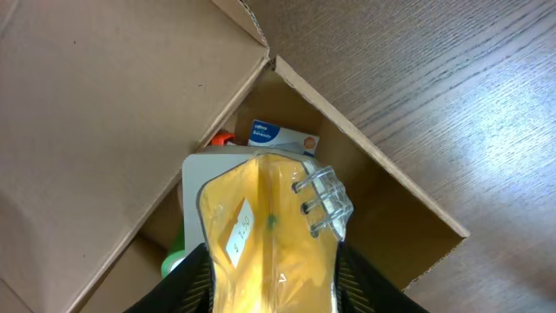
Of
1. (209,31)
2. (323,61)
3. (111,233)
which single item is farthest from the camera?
(323,61)

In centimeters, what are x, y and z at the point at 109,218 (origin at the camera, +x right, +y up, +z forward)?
(-8.4, -3.1, 14.0)

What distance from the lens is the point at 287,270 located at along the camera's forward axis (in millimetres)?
90

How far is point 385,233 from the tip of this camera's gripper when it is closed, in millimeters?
125

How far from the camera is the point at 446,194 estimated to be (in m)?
0.249

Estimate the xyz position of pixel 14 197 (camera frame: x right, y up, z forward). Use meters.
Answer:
(-0.142, -0.022, 0.149)

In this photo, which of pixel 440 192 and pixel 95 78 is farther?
pixel 440 192

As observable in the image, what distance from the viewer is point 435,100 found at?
0.223 metres

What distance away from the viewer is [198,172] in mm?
125

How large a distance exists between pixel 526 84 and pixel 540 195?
0.344 feet

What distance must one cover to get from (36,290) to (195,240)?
0.099 m

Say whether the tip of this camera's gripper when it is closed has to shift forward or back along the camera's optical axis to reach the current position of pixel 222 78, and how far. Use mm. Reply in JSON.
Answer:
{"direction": "forward", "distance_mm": 23}

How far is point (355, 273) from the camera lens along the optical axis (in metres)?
0.073

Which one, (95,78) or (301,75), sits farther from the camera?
(301,75)

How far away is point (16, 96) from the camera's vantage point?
0.142 m

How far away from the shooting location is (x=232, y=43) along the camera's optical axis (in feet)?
0.379

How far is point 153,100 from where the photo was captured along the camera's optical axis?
0.127m

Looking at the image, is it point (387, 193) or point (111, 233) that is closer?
point (111, 233)

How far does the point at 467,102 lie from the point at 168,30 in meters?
0.224

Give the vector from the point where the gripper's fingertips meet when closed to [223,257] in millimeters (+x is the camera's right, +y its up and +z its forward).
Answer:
(-16, 3, -8)

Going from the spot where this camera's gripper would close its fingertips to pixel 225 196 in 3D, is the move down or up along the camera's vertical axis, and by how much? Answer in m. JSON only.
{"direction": "up", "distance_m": 0.022}

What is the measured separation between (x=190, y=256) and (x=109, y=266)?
97 millimetres

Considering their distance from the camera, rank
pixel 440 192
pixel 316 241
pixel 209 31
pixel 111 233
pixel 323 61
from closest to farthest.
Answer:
pixel 316 241 < pixel 209 31 < pixel 111 233 < pixel 323 61 < pixel 440 192

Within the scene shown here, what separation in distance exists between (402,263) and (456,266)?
0.156 metres

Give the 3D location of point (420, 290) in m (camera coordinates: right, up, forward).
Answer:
(0.143, -0.135, 0.282)

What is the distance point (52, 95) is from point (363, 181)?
8.45 inches

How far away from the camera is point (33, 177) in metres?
0.146
